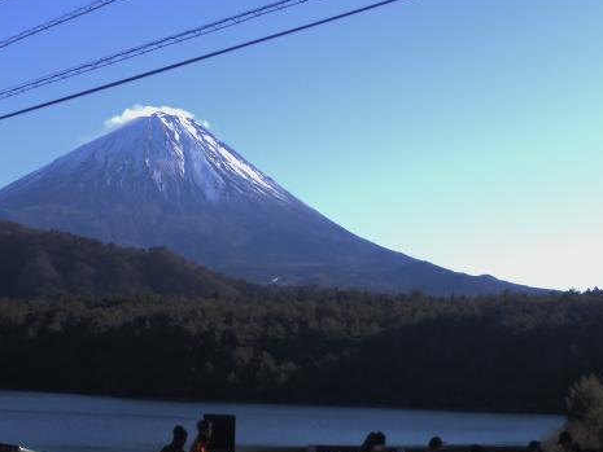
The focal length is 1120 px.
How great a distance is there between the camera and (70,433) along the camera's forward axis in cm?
4805

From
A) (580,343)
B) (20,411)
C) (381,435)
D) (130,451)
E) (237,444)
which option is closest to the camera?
(381,435)

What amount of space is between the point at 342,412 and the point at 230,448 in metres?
60.9

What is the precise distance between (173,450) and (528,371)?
67.6 meters

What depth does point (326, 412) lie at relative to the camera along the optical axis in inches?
2978

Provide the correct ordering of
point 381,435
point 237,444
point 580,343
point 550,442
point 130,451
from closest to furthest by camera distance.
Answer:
point 381,435
point 550,442
point 130,451
point 237,444
point 580,343

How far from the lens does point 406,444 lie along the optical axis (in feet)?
164

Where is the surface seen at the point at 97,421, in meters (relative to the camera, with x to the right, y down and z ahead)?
(-9.99, 9.61, 54.76)

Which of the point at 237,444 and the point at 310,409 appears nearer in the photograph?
the point at 237,444

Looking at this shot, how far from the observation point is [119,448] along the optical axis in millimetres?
41533

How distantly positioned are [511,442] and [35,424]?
2257cm

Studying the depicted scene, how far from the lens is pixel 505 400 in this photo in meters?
77.8

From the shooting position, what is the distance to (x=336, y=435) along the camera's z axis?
53.3 metres

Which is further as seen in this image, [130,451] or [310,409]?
[310,409]

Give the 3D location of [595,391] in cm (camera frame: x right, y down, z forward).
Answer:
(921, 520, 3541)

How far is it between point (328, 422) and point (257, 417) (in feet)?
14.3

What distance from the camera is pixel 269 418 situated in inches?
2551

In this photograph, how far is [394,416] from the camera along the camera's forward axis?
71.7 metres

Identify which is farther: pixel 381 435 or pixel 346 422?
pixel 346 422

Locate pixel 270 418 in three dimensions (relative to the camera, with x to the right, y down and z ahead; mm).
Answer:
(-1799, 11168, 64809)

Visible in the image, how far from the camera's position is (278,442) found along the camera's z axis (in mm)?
50564

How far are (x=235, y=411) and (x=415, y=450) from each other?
2911 cm

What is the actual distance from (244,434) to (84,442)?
11.9 meters
